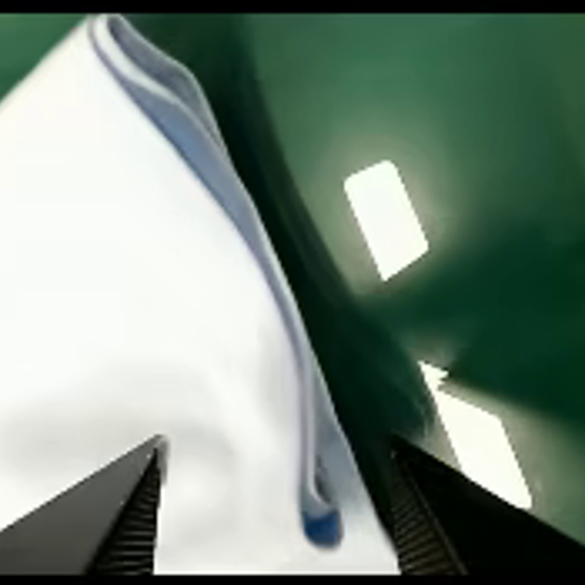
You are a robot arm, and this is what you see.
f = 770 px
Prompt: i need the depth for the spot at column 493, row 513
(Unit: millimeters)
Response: 123mm

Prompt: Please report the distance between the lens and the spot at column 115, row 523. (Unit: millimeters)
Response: 124mm

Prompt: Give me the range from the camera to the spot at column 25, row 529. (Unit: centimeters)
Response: 11.5cm

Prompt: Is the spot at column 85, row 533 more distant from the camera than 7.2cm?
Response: yes

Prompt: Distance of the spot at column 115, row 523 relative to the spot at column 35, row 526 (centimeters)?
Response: 1.4cm

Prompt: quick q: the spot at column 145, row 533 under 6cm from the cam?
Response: no

